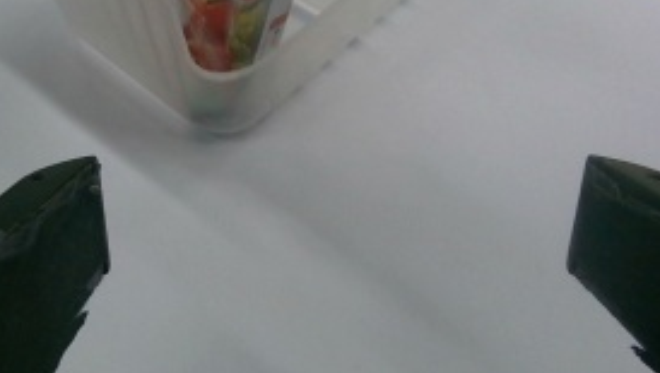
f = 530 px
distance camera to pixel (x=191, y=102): 8.8 inches
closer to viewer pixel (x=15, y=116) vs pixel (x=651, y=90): Pixel (x=15, y=116)
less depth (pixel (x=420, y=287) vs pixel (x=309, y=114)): Pixel (x=420, y=287)
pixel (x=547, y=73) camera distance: 11.7 inches
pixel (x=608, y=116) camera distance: 11.2 inches
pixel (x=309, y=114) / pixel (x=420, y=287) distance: 3.9 inches
